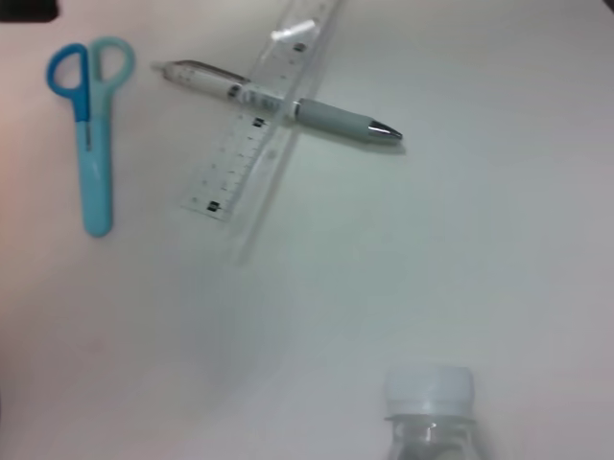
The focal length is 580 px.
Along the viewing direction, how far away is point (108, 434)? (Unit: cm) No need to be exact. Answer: The depth is 28 centimeters.
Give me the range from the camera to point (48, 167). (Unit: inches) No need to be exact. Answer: Around 13 inches.
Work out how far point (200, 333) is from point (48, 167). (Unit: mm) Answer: Around 140 millimeters.
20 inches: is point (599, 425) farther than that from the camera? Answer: no
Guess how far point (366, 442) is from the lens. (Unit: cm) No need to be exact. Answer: The camera is 25 centimeters from point (366, 442).
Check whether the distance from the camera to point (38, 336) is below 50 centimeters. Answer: yes
